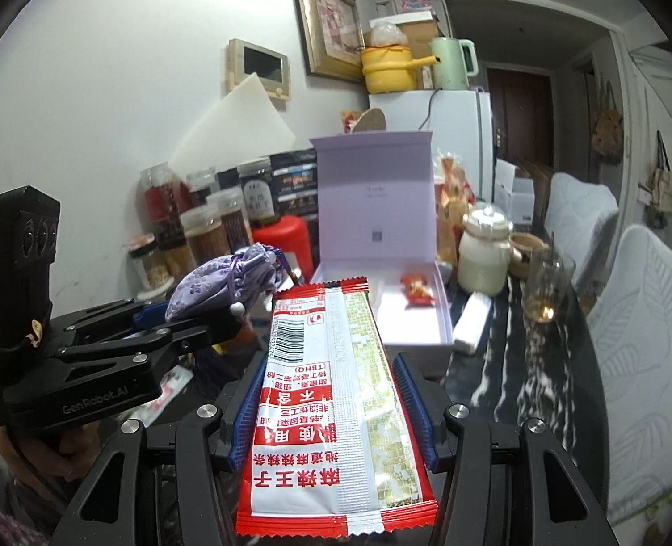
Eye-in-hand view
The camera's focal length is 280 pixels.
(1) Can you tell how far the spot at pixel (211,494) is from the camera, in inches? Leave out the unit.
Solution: 1.6
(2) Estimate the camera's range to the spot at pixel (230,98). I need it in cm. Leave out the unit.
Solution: 50.4
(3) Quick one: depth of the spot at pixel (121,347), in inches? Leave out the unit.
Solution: 3.5
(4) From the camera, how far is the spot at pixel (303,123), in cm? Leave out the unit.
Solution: 78.4
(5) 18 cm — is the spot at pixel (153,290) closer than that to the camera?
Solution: No
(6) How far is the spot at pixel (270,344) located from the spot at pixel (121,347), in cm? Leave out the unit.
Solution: 7.0
